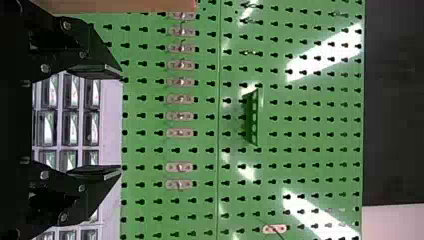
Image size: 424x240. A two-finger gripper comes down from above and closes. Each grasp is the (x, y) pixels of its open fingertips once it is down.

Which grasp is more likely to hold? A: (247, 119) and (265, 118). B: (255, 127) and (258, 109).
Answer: A

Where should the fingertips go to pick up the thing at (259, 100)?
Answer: [[246, 119], [265, 113]]

